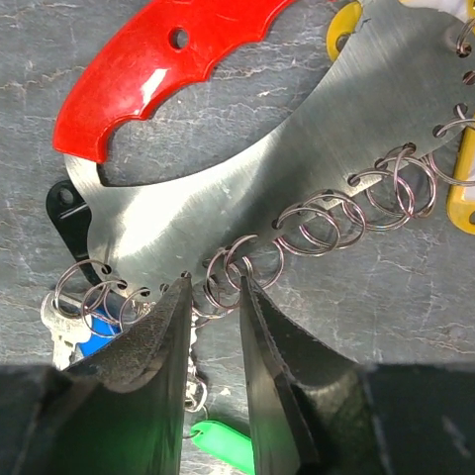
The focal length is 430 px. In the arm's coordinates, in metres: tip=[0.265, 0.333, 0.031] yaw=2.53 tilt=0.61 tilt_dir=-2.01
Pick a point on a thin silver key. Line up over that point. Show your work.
Thin silver key: pixel (69, 329)
Going straight down, the gripper lands at: (221, 271)
Error right in the image ≈ -0.066 m
Error up in the image ≈ -0.029 m
Image right, in the arm's axes = (cos(yaw), sin(yaw)) = (cos(2.53), sin(2.53)) = (-0.819, 0.574)
Image up, in the arm's axes = (-sin(yaw), cos(yaw)) = (-0.574, -0.819)
Move = error right × image right + error up × image up = -0.066 × (-0.819, 0.574) + (-0.029) × (-0.574, -0.819) = (0.071, -0.014) m
New position = tip + move = (0.265, 0.333) + (0.071, -0.014) = (0.336, 0.319) m
Length of the move = √(0.071² + (-0.014)²) = 0.072 m
Lined up before moving (within 0.02 m)? 0.072 ≥ 0.02, so no
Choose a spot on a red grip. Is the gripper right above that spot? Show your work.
Red grip: pixel (142, 68)
Going straight down, the gripper lands at: (221, 271)
Error right in the image ≈ -0.024 m
Error up in the image ≈ 0.073 m
Image right, in the arm's axes = (cos(yaw), sin(yaw)) = (cos(2.53), sin(2.53)) = (-0.819, 0.574)
Image up, in the arm's axes = (-sin(yaw), cos(yaw)) = (-0.574, -0.819)
Move = error right × image right + error up × image up = -0.024 × (-0.819, 0.574) + 0.073 × (-0.574, -0.819) = (-0.022, -0.074) m
New position = tip + move = (0.265, 0.333) + (-0.022, -0.074) = (0.243, 0.259) m
Length of the move = √((-0.022)² + (-0.074)²) = 0.077 m
Lined up (within 0.02 m)? 0.077 ≥ 0.02, so no
